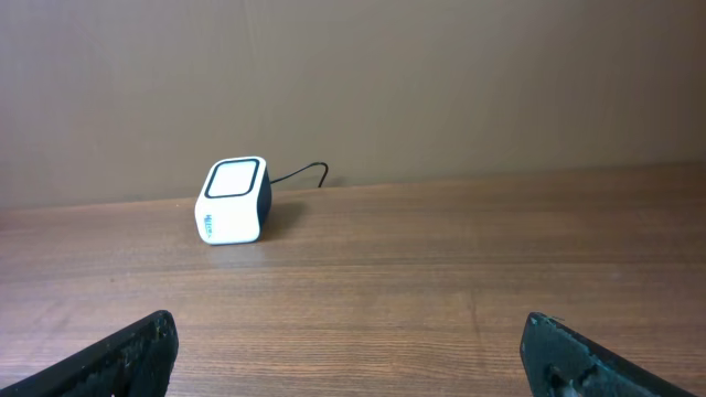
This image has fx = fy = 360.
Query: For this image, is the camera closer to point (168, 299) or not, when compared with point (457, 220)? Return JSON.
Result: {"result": true}
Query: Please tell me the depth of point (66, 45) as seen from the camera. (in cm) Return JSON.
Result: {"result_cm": 59.2}
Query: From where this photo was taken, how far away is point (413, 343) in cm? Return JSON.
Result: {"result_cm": 31.6}
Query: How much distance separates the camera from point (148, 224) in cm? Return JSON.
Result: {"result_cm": 59.6}
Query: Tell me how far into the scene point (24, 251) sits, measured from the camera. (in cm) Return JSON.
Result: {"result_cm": 56.0}
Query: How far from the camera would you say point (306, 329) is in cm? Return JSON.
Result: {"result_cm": 34.6}
